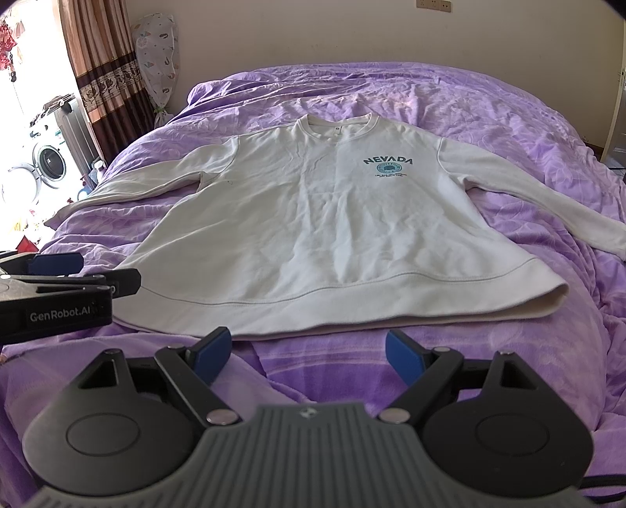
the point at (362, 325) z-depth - 21.0 cm.
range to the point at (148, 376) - 7.9 cm.
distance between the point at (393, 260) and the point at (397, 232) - 10.4 cm.
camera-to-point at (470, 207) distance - 41.1 cm.
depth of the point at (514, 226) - 35.7 cm.
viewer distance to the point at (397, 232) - 36.8 cm.
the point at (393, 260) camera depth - 27.8 cm.
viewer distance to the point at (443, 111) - 68.1 cm.
